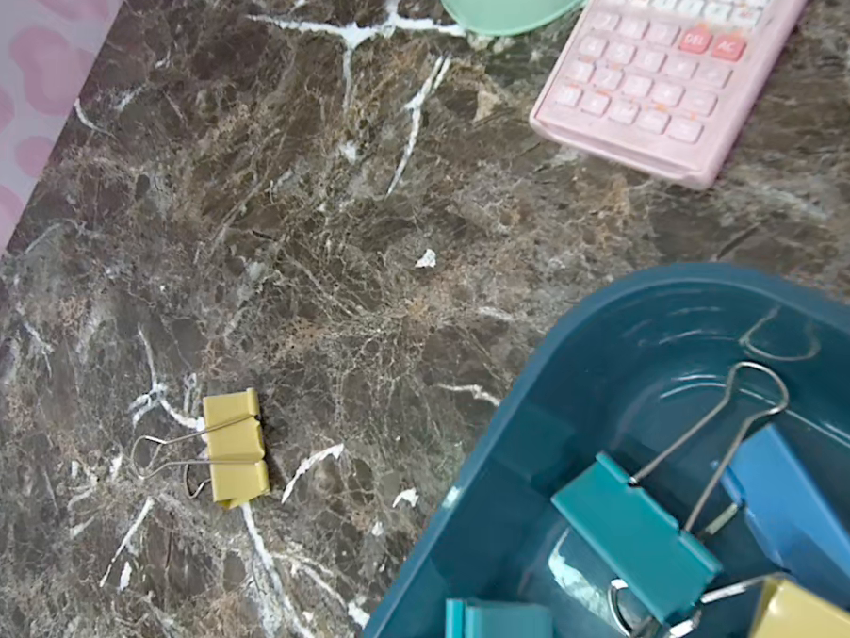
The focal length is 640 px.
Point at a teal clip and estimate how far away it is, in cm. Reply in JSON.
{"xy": [613, 513], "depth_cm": 21.2}
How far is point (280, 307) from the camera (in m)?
0.338
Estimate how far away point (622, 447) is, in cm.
22.9
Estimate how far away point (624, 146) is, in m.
0.248
